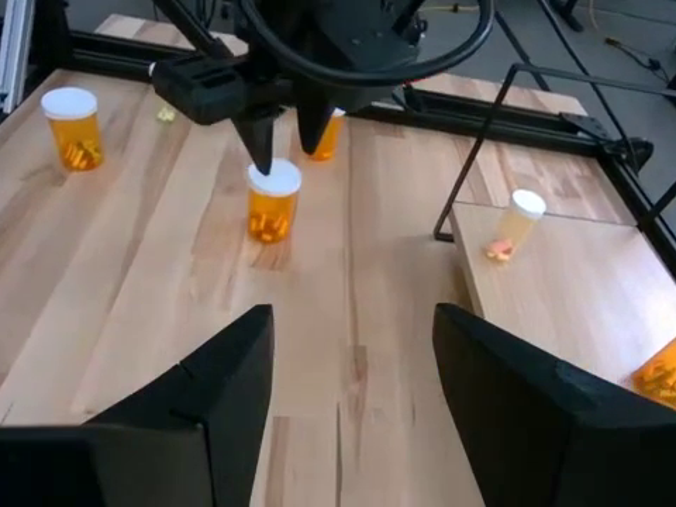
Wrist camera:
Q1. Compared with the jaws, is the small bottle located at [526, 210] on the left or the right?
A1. Right.

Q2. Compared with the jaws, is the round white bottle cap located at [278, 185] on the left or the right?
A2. Left.

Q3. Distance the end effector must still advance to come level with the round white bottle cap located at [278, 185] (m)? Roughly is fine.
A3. 0.28 m.

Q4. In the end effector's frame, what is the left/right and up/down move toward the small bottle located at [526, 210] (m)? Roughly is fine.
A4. Right by 0.14 m; down by 0.04 m.

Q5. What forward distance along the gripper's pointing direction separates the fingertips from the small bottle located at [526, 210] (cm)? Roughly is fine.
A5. 23 cm.

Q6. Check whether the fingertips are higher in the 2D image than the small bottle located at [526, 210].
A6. No.

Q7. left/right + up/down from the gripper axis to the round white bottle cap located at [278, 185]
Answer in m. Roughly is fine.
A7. Left by 0.05 m; down by 0.03 m.

